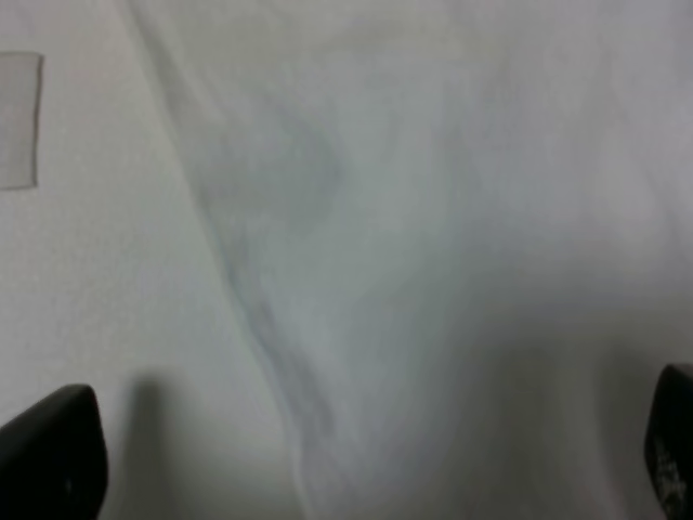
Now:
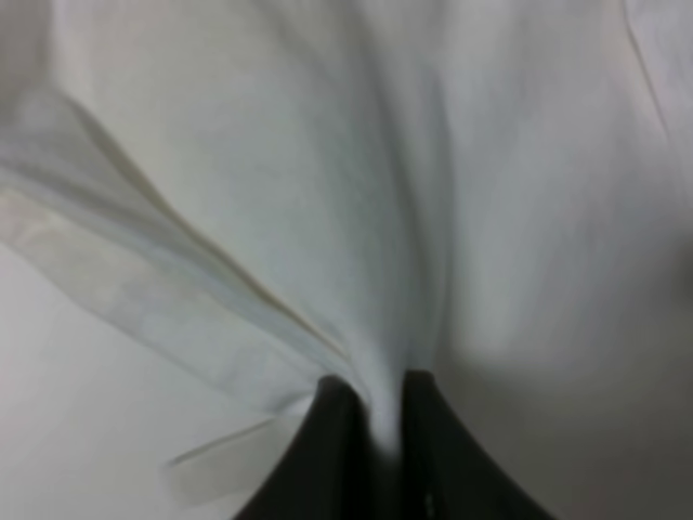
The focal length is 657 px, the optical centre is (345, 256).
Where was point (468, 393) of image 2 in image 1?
[451, 499]
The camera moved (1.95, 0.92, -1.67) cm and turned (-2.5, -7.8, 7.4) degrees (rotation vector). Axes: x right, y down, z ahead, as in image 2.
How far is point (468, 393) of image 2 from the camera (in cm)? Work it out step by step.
Match in image 1: (451, 499)
Lens distortion: small
Corrected for the turn = (451, 499) rotated by (2.5, 7.8, -7.4) degrees = (573, 453)
Shift in x = 573 − 468 = 105 px
Pixels from centre = 573 − 345 = 228 px
Depth = (focal length × move right − pixels from centre × move ahead) ÷ shift = (657 × 1.95 − 228 × (-1.67)) ÷ 105 = (1281.15 − (-380.76)) ÷ 105 = 1661.91 ÷ 105 = 15.8 cm
